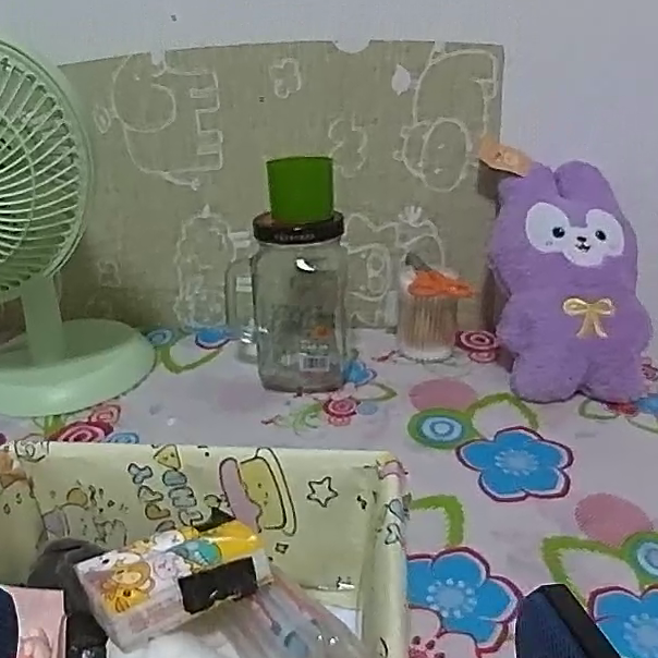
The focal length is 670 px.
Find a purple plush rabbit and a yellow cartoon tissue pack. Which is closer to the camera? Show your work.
Purple plush rabbit: pixel (575, 326), depth ≈ 49.3 cm
Yellow cartoon tissue pack: pixel (146, 586), depth ≈ 25.2 cm
Depths: 25.2 < 49.3
Answer: yellow cartoon tissue pack
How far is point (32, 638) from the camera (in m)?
0.26
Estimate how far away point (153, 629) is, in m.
0.25
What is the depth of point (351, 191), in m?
0.61
